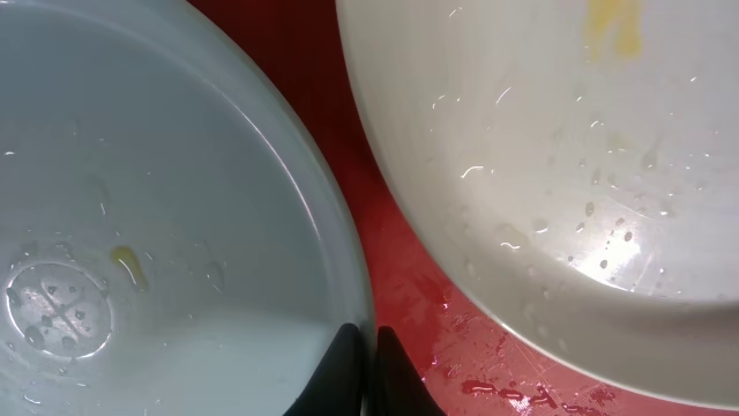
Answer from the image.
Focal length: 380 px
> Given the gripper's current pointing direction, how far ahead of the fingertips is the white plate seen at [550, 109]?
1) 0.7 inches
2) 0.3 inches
1)
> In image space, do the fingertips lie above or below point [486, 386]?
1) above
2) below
1)
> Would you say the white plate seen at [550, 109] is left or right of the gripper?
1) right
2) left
1)
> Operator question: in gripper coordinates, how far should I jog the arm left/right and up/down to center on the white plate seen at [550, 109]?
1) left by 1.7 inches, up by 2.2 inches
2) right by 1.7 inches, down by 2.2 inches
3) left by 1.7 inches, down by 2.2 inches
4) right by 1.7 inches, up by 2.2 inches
4)
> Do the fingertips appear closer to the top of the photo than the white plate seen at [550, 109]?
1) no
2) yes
1)
